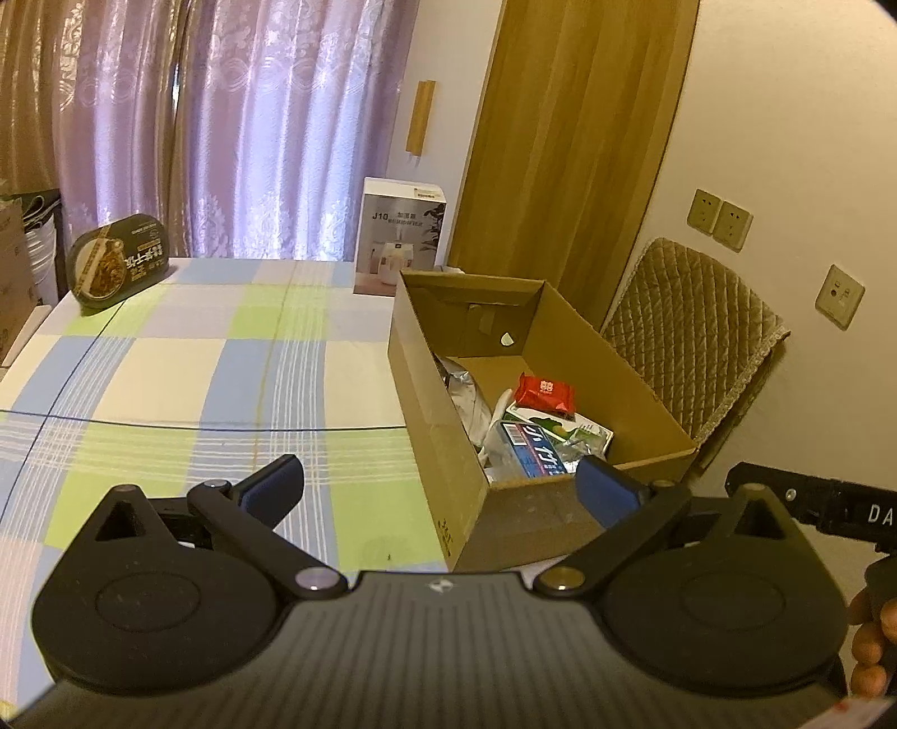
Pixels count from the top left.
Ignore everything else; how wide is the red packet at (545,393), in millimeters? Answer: 37 mm
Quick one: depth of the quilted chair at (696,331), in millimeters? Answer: 749 mm
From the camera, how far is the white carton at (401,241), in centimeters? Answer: 66.3 cm
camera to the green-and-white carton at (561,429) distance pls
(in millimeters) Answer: 421 mm
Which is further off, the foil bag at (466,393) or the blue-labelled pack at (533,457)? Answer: The foil bag
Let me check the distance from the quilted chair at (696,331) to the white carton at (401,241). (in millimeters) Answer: 610 mm
